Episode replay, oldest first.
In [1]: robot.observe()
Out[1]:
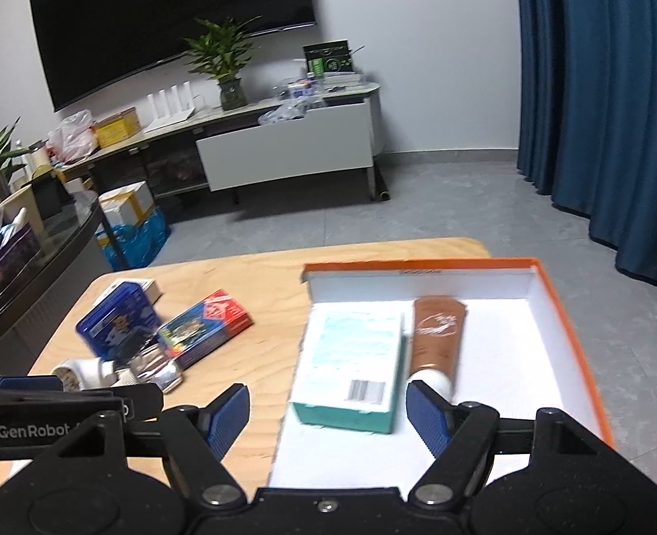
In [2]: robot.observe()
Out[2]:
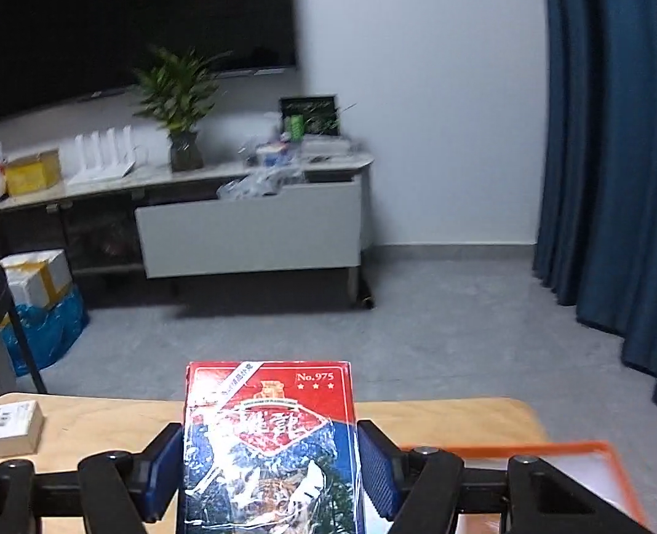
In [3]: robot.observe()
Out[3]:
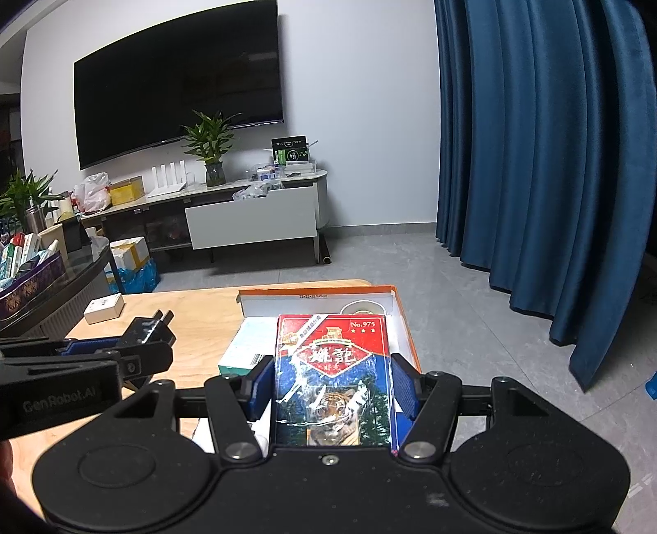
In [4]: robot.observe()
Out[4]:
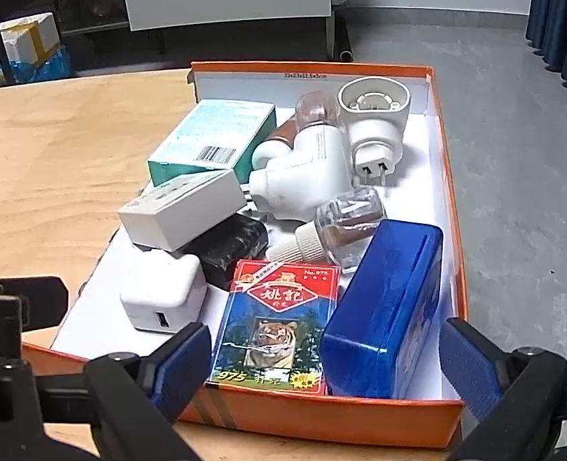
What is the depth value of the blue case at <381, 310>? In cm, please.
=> 22.2 centimeters.
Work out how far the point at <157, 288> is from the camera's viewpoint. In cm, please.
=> 28.8 centimeters.
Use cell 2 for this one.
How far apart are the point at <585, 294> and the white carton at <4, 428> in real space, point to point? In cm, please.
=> 146.7 centimeters.
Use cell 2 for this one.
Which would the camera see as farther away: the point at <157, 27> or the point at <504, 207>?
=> The point at <504, 207>.
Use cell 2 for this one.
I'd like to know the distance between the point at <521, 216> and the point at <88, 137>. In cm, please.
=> 162.2 centimeters.
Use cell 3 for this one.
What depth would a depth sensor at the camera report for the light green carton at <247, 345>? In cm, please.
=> 34.1 centimeters.
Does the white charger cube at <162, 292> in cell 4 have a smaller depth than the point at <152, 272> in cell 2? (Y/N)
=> Y.
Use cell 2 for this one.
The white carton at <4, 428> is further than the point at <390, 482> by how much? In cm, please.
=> 23.0 centimeters.
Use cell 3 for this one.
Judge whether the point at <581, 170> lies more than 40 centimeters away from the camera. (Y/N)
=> Y.
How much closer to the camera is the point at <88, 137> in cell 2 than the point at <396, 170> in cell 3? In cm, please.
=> 21.5 centimeters.
